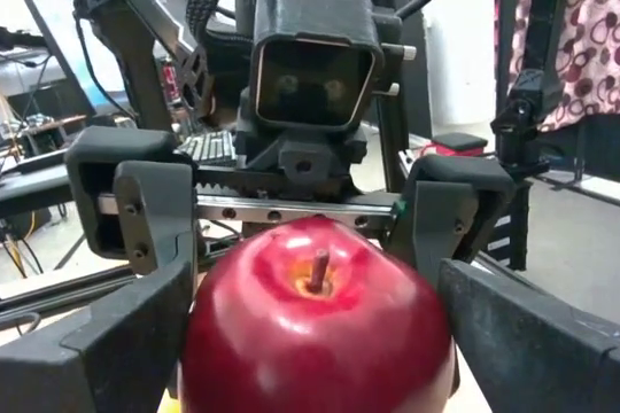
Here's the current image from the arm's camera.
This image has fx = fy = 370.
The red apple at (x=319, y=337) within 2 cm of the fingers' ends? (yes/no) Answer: no
